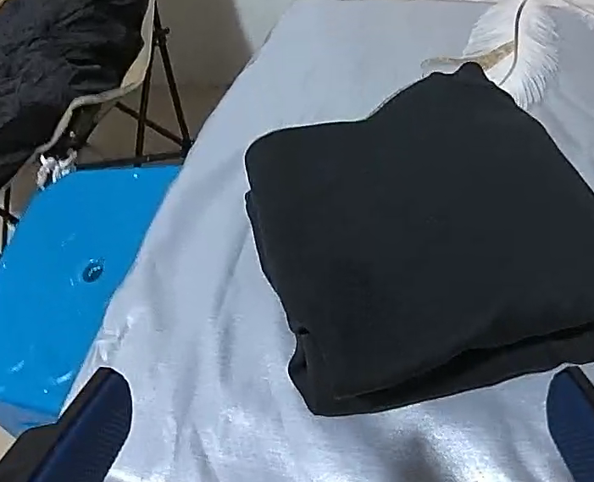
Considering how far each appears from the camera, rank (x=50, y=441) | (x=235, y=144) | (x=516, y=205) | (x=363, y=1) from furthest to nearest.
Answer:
(x=363, y=1) → (x=235, y=144) → (x=516, y=205) → (x=50, y=441)

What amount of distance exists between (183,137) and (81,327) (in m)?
0.902

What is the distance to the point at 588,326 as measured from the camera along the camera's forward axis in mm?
231

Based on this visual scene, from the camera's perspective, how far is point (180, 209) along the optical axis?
38.5 centimetres

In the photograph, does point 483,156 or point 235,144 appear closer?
point 483,156

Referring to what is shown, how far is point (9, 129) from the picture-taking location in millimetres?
739

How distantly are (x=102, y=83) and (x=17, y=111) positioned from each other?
0.152 meters

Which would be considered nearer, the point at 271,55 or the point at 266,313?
the point at 266,313

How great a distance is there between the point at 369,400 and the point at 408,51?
382 mm

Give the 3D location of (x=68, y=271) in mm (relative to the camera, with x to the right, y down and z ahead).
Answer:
(-219, 29, 466)

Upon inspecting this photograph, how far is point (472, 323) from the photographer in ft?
0.703

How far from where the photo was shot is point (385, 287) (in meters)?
0.236

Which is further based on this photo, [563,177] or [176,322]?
[176,322]

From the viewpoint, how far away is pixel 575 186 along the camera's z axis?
26.7 cm

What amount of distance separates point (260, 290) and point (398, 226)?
0.108 metres

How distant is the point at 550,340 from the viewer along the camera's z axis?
234mm

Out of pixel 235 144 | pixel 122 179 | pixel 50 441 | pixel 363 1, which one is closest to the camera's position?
pixel 50 441

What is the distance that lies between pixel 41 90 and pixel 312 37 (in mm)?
462

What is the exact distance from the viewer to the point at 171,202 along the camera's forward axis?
1.280 feet

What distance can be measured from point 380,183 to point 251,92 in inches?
9.85

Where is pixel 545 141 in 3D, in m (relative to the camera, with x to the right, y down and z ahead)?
(0.155, -0.062, 0.298)

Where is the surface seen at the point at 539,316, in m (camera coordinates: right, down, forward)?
(0.108, 0.034, 0.214)

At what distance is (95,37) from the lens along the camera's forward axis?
80.7 cm
